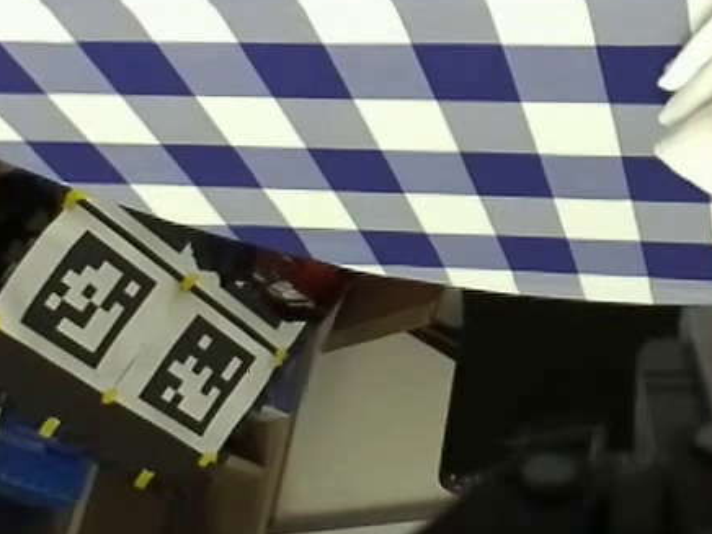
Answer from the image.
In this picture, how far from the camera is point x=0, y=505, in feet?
7.6 ft
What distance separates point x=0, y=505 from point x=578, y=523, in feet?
7.6 ft
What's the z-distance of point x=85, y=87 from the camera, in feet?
2.0 ft
